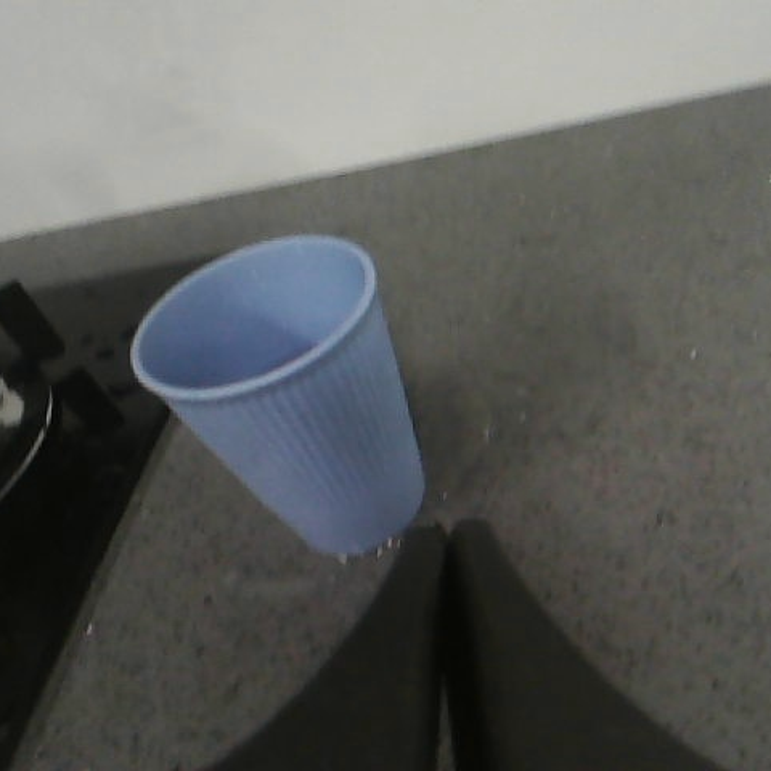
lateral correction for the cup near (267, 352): left
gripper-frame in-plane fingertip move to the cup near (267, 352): left by 2.7 inches, down by 1.1 inches
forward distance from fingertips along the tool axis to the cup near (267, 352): 7.3 inches
